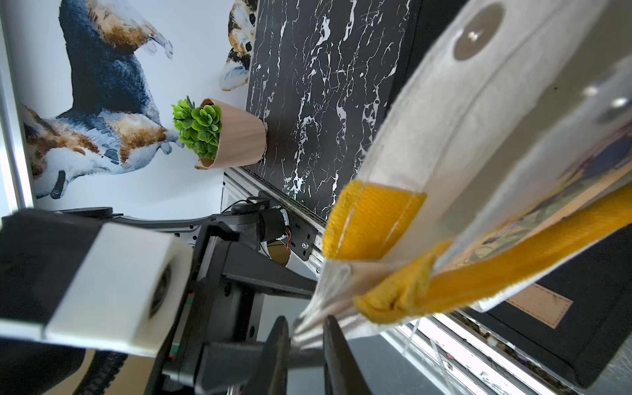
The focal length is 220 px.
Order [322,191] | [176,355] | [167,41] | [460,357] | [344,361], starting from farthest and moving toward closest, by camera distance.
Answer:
[167,41]
[322,191]
[460,357]
[176,355]
[344,361]

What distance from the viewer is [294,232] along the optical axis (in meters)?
0.46

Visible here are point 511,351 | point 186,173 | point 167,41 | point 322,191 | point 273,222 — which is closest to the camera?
point 511,351

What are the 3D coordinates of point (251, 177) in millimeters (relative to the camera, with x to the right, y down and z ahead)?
(-147, -57, 585)

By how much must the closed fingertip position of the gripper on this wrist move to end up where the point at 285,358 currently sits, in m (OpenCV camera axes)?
(-0.007, -0.005, -0.026)

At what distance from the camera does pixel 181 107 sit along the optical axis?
0.42 meters

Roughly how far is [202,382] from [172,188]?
2.059ft

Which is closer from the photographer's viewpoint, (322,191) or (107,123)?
(322,191)

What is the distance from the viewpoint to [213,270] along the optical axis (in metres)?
0.12

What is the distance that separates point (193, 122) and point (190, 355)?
396 millimetres

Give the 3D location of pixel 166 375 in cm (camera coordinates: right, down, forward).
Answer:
(-6.8, 7.9, 10.6)

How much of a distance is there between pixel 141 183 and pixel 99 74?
0.23 metres

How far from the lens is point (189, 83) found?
0.55 meters

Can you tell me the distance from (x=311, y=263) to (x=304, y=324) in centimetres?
34.7

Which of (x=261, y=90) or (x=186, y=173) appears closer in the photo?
(x=261, y=90)

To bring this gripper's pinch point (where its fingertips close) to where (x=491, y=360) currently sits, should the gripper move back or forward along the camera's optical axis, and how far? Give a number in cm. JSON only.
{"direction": "forward", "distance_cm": 15.2}

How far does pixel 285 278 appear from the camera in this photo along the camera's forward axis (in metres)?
0.12

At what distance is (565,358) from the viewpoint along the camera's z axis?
0.21 meters

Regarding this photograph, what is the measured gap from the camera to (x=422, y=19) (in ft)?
0.89

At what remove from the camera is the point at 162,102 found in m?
0.53

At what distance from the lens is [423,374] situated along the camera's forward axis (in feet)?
0.98

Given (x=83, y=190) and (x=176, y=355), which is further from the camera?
(x=83, y=190)

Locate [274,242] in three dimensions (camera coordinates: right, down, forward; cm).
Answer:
(-7.0, 8.4, 48.0)

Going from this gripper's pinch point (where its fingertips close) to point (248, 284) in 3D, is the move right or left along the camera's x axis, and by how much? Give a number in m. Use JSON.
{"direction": "left", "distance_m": 0.034}

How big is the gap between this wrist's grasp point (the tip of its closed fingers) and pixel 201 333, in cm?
5.6

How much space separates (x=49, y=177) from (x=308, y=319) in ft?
2.11

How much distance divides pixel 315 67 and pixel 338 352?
429mm
